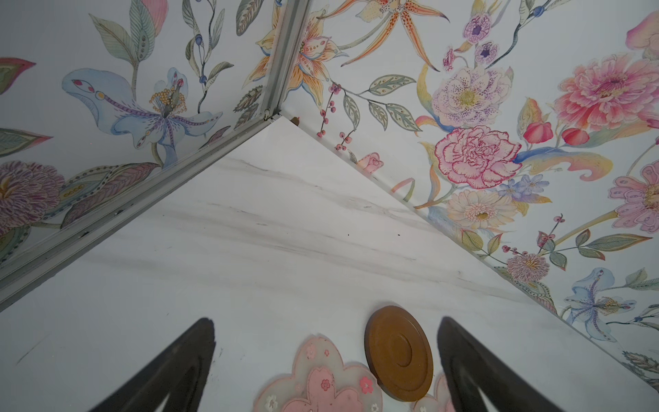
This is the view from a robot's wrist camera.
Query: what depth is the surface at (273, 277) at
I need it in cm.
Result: 31.7 cm.
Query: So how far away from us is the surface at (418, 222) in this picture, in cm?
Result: 53.4 cm.
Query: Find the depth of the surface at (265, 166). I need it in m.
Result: 0.428 m.
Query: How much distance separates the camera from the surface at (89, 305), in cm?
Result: 22.5 cm.
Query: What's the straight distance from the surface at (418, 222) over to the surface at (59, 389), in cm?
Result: 56.2 cm.
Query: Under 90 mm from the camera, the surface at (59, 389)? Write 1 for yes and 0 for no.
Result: 0
